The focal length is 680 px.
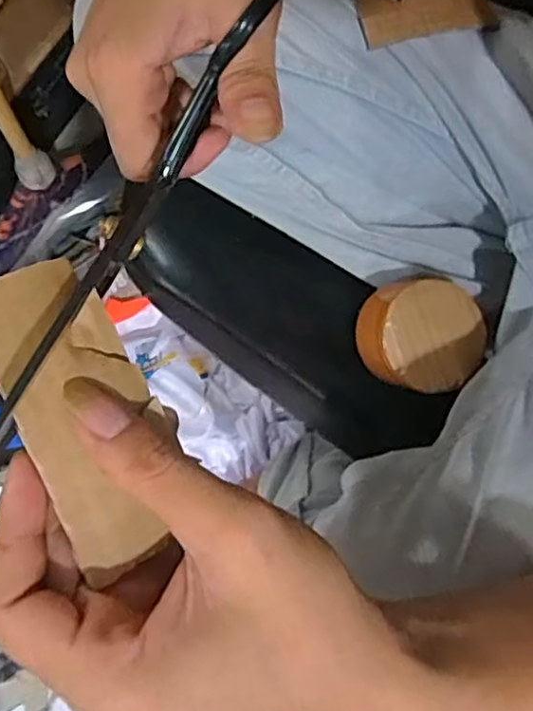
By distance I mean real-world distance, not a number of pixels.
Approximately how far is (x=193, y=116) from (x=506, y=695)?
0.763 ft

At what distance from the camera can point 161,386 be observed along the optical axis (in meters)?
0.850

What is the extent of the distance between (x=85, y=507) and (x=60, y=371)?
0.044 m

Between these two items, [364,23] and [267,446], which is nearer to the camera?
[364,23]

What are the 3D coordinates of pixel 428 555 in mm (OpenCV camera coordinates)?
(78, 95, 353)

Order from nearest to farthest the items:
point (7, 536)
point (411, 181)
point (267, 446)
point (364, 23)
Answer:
1. point (7, 536)
2. point (364, 23)
3. point (411, 181)
4. point (267, 446)

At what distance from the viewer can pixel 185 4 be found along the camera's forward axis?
0.244 m

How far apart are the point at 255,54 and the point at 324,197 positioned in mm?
256

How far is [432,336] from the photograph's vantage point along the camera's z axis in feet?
1.637

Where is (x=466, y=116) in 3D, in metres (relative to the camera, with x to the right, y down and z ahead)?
(0.131, -0.160, 0.446)

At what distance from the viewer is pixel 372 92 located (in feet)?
1.453

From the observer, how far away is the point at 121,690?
19.3 centimetres

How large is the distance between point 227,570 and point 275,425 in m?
0.671

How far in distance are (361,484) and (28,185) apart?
2.051 feet

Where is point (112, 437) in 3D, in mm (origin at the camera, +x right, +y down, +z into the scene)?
(-48, 24, 212)

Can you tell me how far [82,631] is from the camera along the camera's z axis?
0.654 feet

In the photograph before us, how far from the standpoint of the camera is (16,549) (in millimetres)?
206

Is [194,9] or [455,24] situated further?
[455,24]

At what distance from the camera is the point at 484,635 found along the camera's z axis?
0.266 meters

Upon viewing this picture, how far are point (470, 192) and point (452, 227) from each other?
0.045m

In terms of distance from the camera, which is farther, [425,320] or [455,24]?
[425,320]

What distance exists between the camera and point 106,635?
200 mm

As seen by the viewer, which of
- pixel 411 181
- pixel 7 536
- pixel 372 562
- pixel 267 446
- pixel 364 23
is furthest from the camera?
pixel 267 446
